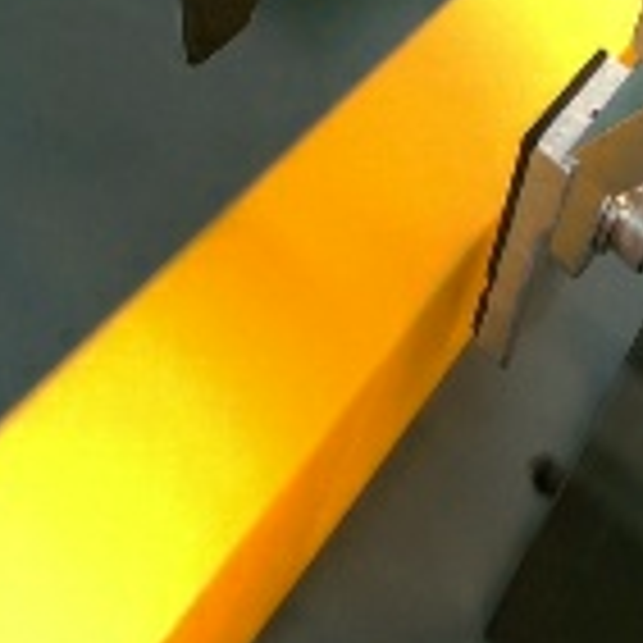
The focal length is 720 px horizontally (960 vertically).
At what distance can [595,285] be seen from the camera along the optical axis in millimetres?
181

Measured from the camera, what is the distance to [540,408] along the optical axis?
6.38 inches

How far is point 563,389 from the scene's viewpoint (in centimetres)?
16.5

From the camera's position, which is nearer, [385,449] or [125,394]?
[125,394]

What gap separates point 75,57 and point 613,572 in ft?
0.578

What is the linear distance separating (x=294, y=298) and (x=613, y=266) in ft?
0.328

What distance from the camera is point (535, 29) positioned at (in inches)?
6.47

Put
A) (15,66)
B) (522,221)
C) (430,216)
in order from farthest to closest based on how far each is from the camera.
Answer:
(15,66)
(430,216)
(522,221)

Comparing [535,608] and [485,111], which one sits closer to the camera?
[535,608]

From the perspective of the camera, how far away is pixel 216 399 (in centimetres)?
11.2

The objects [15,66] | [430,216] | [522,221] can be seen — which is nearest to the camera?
[522,221]

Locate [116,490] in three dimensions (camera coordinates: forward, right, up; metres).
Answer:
(0.104, -0.030, -0.018)

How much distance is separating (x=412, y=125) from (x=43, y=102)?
0.361 feet

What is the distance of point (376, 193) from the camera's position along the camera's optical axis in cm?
13.6

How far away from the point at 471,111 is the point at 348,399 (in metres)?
0.061

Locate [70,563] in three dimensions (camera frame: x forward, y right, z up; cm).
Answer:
(9.8, -3.5, -2.5)

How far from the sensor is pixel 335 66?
0.698 ft

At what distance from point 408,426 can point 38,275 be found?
0.090 meters

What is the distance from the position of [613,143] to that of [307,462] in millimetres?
55

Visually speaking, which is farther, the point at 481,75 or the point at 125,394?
the point at 481,75

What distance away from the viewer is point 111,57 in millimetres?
208

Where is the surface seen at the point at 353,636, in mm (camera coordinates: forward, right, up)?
(135, 6, -44)

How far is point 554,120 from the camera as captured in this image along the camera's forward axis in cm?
10.2
